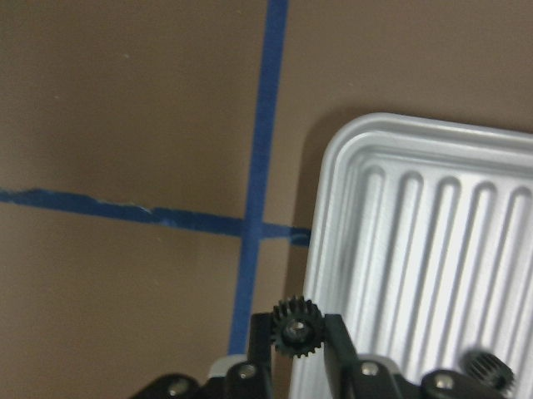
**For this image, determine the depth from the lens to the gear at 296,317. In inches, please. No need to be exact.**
6

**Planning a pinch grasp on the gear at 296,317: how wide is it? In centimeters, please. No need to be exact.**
2

